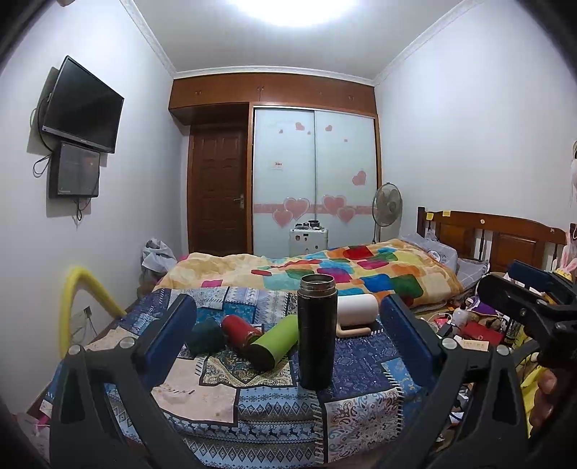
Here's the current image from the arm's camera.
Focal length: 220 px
From the camera's point of view, is the patchwork cloth at <201, 393> more than 470 mm away? Return a boolean.
=> False
Is the gap between the camera and the spot at <282, 385> smaller than 200 mm? Return a boolean.
=> False
Check whether the green cup at <275, 341> lies at a greater depth than the spot at <189, 215>. Return a boolean.
=> False
Let me know the depth of the spot at <401, 243>. No need to be exact.
=> Estimated at 1450 mm.
Which lies at the greater depth: the spot at <412, 219> or the spot at <215, 299>?
=> The spot at <412, 219> lies farther out.
For the spot at <158, 235> and the spot at <293, 361>, whose distance to the camera is larger?
=> The more distant is the spot at <158, 235>.
